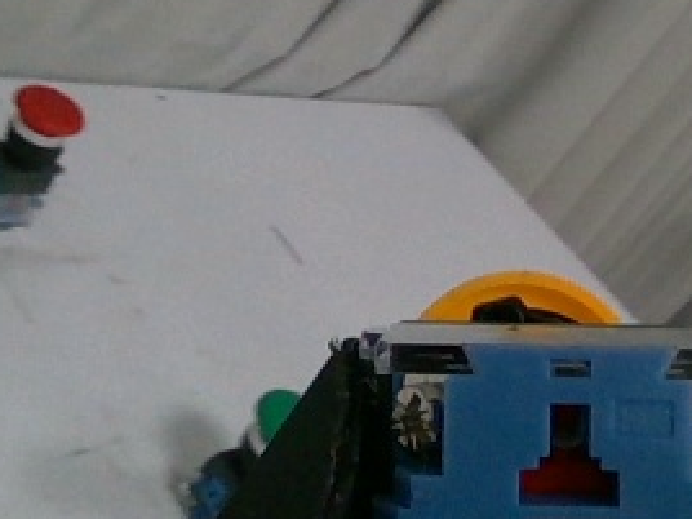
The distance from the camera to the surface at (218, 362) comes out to 0.594 m.
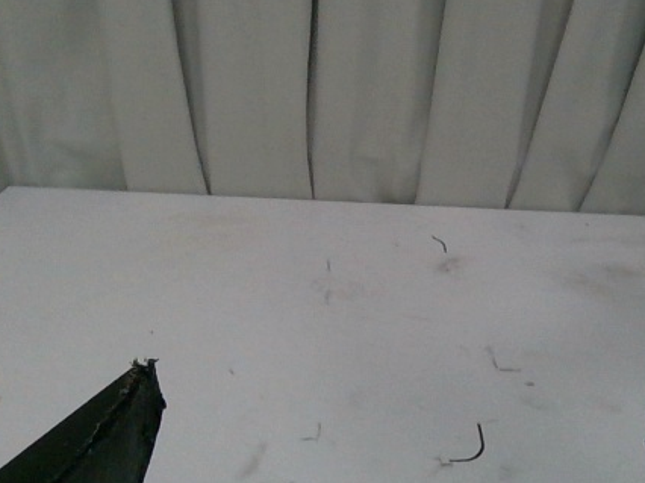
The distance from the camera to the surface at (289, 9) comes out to 0.565 m.
